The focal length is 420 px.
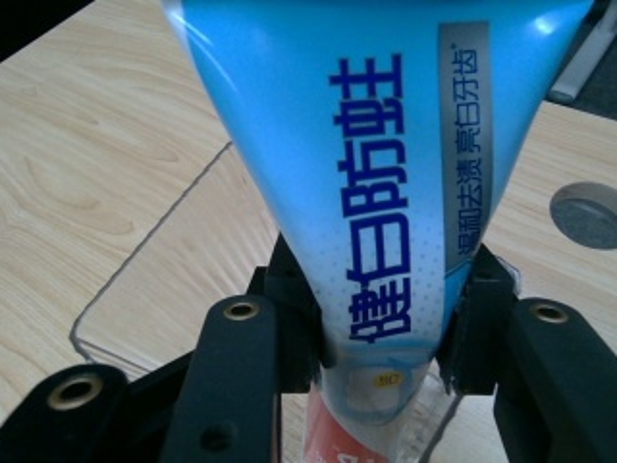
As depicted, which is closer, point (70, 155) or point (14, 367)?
point (14, 367)

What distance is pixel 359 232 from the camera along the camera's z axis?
0.07 meters

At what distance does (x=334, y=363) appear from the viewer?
0.267 feet

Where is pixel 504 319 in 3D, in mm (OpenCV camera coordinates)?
(36, 16, 74)

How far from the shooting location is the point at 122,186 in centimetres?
31.9

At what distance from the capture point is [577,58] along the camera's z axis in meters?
1.16

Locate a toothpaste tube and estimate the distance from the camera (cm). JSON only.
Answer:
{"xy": [382, 182], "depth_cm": 6.3}

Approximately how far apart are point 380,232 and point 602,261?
0.722 ft

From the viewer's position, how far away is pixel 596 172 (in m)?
0.26

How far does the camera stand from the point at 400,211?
6.5 cm

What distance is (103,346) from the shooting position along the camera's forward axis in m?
0.25

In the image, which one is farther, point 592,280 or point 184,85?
point 184,85

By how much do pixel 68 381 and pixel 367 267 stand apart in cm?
4.8

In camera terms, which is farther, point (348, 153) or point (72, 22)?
point (72, 22)

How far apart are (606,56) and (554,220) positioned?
4.304 ft

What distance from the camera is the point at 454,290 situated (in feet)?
0.24

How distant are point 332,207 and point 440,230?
0.02 metres

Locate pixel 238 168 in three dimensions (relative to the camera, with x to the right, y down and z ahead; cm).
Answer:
(-5.0, -4.6, 30.9)
